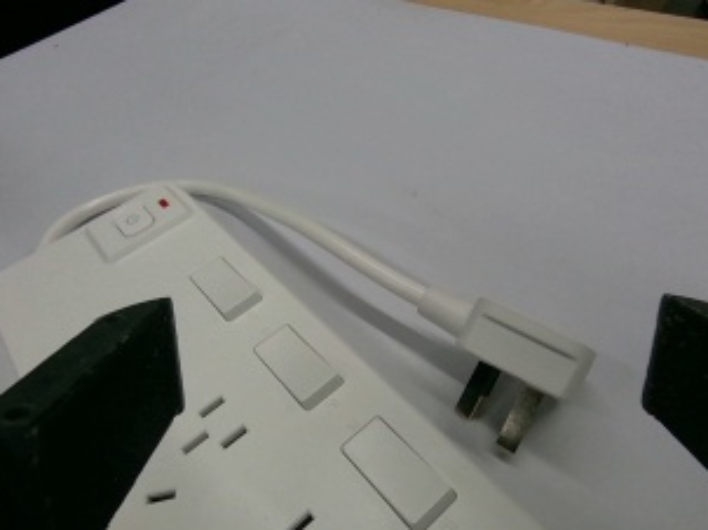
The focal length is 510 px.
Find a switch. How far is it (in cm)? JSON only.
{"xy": [395, 467], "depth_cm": 12.8}
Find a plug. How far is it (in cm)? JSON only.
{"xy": [519, 348], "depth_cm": 13.7}
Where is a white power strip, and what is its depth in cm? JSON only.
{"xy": [301, 472], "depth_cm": 13.0}
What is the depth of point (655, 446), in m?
0.148
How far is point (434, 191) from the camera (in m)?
0.233
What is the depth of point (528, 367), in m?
0.135
